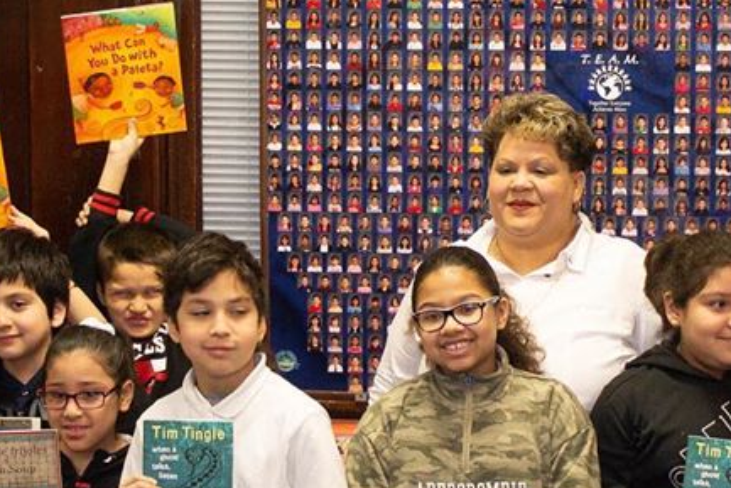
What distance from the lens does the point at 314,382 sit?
13.8ft

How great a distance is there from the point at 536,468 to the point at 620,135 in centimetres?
129

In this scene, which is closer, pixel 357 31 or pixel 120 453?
pixel 120 453

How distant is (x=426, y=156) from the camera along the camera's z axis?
414 cm

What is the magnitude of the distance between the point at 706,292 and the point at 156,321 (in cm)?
127

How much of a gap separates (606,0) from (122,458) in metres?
1.74

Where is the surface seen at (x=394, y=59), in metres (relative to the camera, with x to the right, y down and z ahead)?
(0.08, -0.48, 4.12)

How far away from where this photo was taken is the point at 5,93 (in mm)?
4276

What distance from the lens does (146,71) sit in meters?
4.06

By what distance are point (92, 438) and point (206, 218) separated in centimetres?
126

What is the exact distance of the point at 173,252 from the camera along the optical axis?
3636 mm

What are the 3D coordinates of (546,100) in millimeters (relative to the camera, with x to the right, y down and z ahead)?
(379, -301, 3322)

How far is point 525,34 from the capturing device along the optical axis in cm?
407

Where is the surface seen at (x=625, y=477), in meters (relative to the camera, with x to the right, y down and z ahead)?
(0.52, 0.46, 3.14)

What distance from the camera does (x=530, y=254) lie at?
332 centimetres

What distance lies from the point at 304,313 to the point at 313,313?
0.02m

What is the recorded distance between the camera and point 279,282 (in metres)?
4.18

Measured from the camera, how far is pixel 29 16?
4.22m

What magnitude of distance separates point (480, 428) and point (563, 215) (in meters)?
0.52

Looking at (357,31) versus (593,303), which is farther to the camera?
(357,31)
